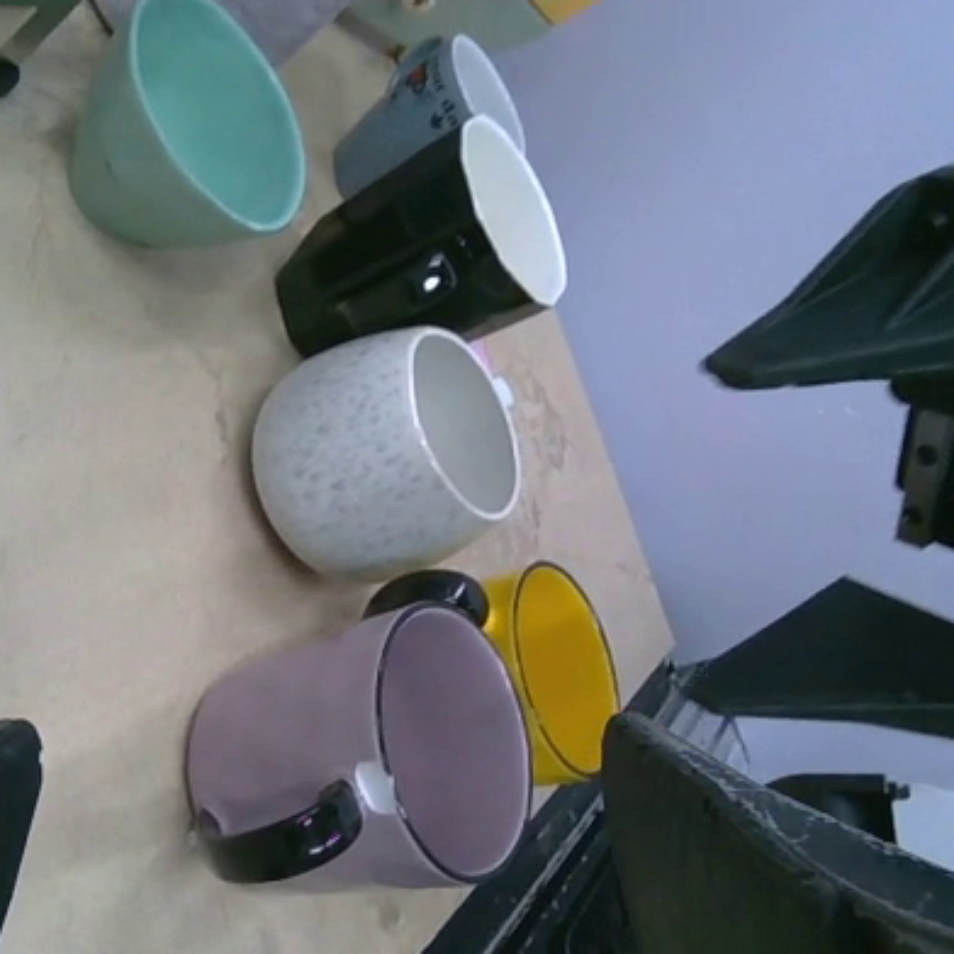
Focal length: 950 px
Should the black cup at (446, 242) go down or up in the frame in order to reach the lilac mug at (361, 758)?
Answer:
down
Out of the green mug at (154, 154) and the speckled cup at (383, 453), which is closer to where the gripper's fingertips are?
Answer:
speckled cup
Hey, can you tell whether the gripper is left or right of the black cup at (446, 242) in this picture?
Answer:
left
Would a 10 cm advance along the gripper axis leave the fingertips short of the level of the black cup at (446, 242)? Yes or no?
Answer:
yes
